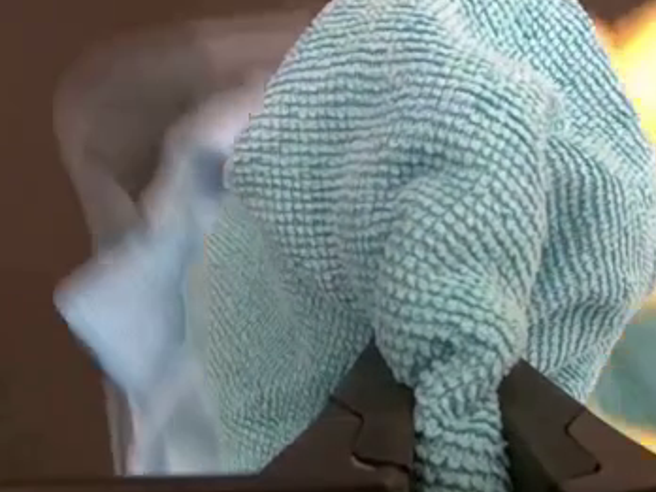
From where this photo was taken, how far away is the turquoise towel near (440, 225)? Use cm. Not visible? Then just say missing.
8.9 centimeters or so.
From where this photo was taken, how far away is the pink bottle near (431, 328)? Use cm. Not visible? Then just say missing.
missing
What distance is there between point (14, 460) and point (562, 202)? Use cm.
29.7 centimeters or so.
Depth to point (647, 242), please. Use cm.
It's 10.3 centimeters away.
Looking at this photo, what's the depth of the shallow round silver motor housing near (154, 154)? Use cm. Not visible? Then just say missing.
missing
